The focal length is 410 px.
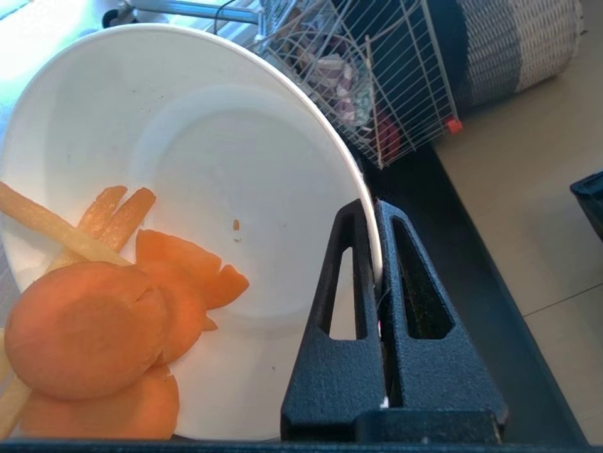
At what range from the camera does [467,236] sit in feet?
2.890

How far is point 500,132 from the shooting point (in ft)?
3.167

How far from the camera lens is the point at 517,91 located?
0.938m

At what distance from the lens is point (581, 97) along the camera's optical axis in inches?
34.43

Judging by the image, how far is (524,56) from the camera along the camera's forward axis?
838mm

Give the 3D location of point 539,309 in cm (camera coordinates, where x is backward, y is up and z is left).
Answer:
(-70.2, -15.2, -43.7)

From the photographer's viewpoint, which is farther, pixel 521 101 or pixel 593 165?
pixel 521 101

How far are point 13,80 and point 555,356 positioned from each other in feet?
3.923

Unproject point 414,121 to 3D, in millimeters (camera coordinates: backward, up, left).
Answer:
(-925, 243, -266)

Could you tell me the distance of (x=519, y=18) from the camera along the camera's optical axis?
797 mm

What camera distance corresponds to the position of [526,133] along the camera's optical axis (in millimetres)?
919

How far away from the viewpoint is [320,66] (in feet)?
2.743

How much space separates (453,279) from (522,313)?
0.164 m

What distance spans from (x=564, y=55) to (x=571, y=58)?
1.57 inches

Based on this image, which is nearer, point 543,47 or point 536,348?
point 536,348

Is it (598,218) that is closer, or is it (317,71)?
(598,218)

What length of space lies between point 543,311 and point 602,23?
0.781m
